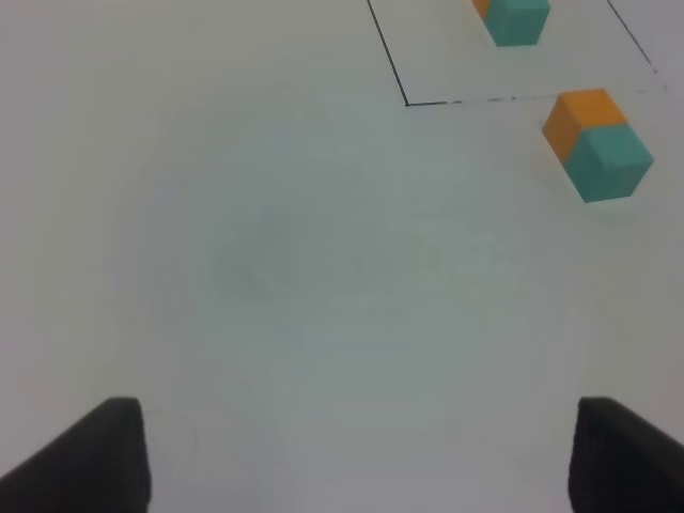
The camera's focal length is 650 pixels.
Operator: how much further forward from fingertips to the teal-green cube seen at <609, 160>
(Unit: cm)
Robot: 34.9 cm
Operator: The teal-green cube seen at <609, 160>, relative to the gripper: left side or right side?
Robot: Right
